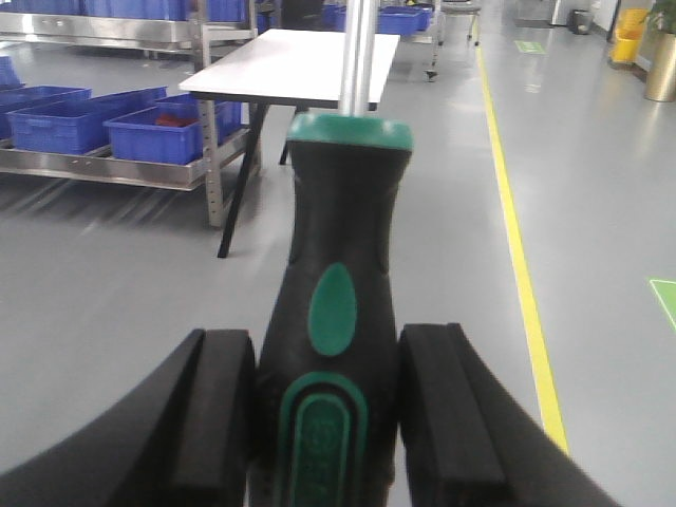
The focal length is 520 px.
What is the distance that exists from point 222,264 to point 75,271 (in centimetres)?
55.6

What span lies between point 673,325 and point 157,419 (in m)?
2.15

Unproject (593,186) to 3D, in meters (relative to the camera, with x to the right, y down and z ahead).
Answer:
(1.444, -0.245, 2.840)

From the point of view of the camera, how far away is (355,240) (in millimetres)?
104

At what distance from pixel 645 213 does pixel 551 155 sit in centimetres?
76.6

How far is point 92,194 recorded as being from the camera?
8.552ft

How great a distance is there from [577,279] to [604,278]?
11.4 cm

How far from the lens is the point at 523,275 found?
81.62 inches

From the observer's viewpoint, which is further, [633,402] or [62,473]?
[633,402]

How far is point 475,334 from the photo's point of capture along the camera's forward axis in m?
1.75

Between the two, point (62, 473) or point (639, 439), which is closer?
point (62, 473)

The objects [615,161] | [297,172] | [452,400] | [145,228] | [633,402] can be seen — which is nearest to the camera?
[452,400]

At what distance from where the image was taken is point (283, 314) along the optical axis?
102 millimetres

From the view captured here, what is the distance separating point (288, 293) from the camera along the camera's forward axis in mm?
103

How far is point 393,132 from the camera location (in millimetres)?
104

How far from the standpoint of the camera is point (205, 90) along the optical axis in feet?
5.65

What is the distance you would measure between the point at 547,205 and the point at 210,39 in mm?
1772

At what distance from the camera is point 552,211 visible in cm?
256.3

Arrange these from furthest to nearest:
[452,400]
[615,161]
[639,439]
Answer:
[615,161] > [639,439] > [452,400]

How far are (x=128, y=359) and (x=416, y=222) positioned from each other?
4.513ft

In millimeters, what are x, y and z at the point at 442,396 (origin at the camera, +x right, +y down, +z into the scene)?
(19, 27, 86)

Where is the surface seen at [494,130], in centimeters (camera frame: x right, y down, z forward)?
(116.6, -69.9, 361.3)

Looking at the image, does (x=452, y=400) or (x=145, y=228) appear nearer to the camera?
(x=452, y=400)
